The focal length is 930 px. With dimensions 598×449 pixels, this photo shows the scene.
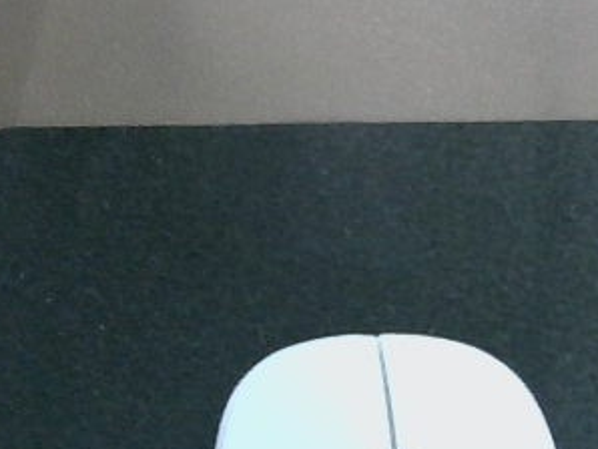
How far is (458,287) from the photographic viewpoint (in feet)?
0.630

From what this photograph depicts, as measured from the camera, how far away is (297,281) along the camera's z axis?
7.48 inches

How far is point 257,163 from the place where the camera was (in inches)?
7.57

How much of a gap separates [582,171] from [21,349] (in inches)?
4.75

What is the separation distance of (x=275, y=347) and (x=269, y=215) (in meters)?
0.027

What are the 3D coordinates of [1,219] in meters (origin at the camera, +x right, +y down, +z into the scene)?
(-0.059, -0.001, 0.188)

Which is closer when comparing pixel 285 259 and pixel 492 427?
pixel 492 427

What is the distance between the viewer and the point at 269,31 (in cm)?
19.6

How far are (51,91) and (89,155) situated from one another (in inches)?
0.62

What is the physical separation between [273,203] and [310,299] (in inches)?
0.83

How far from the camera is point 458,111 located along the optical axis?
0.646 feet

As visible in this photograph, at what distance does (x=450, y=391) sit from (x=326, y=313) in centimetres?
5.6

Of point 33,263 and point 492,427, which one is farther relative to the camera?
point 33,263

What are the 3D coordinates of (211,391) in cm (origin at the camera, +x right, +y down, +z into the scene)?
(-1.7, 3.3, 18.6)

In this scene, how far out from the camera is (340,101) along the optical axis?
19.5 centimetres

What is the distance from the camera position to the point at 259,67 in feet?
0.640

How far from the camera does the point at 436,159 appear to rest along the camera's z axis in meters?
0.195

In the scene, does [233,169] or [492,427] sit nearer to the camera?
[492,427]

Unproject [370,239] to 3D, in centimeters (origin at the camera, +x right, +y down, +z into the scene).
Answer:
(1.5, 0.3, 19.2)

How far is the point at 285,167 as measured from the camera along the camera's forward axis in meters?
0.193
